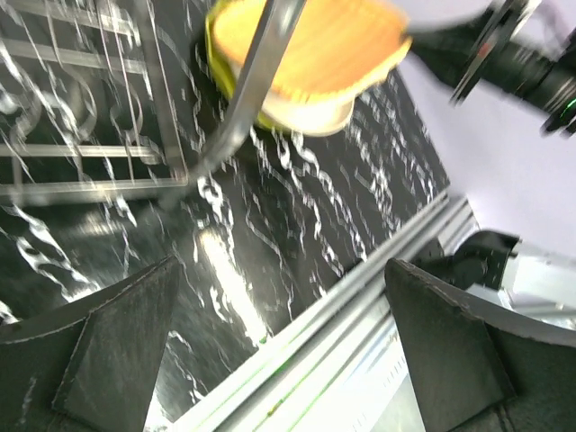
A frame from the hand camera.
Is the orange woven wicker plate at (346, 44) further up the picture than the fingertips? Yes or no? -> Yes.
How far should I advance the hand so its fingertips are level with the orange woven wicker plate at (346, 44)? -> 12.3 inches.
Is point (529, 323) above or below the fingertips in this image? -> Below.
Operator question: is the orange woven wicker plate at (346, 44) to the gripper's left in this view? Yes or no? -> No.
